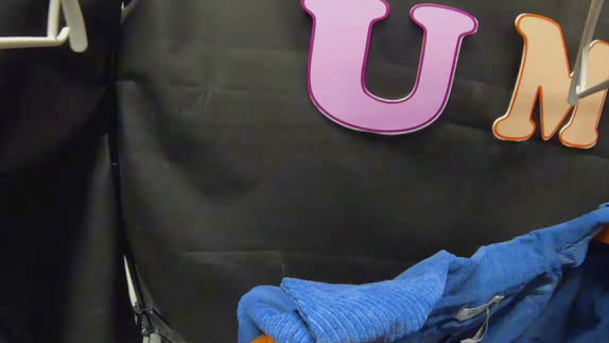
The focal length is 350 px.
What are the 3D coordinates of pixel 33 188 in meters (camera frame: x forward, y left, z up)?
(0.363, 0.378, -0.025)

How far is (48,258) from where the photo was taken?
1.363 ft

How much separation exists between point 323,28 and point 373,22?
0.301 ft

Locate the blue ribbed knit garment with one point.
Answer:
[467, 298]

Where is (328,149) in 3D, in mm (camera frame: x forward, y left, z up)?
(617, -44, 46)

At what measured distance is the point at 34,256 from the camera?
1.240ft

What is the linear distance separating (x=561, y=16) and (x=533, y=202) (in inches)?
19.06

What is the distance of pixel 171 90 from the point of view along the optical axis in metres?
0.535

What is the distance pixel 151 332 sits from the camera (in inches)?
30.37

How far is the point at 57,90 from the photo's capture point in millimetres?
368

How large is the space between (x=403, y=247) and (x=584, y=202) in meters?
0.506

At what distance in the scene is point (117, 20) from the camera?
447 mm

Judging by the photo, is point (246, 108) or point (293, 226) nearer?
point (246, 108)

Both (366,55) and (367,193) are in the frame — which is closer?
(366,55)

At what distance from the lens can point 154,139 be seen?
561mm

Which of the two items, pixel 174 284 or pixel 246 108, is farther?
pixel 174 284

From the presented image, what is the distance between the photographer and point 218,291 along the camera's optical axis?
69.6 centimetres

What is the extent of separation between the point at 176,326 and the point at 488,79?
3.129 feet
